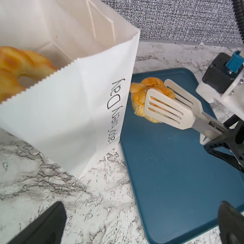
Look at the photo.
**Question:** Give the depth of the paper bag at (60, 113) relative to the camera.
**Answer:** about 12.6cm

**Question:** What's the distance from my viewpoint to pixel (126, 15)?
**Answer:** about 47.6cm

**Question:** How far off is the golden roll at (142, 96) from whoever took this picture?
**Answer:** about 27.3cm

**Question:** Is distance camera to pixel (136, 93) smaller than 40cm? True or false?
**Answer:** true

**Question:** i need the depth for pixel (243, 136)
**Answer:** about 17.2cm

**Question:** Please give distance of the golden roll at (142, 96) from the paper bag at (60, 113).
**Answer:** about 17.3cm

